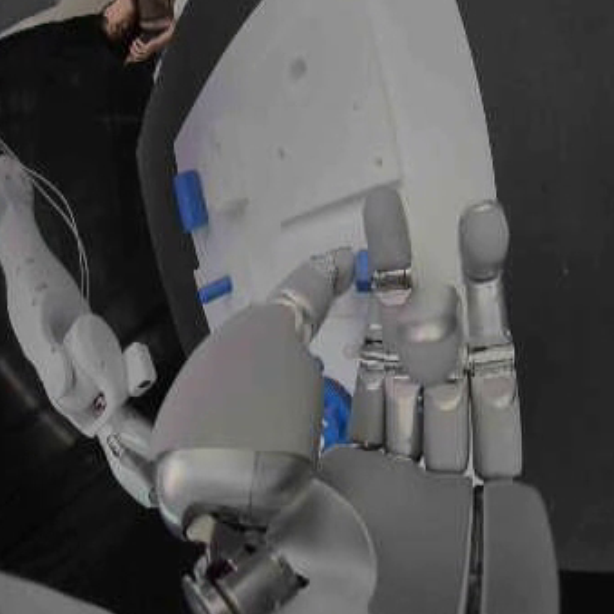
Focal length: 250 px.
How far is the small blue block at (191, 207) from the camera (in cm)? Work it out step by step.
Actual size: about 6.1 cm
Edge pixels: (184, 173), (196, 228)
Size in pixels = sqrt((196 - 184)^2 + (228 - 173)^2) = 56 px
Distance from the camera = focal length * actual size / size in pixels = 250 * 6.1 / 56 = 27.2 cm
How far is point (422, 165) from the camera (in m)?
0.130
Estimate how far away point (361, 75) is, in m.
0.126
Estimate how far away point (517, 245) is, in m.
0.115
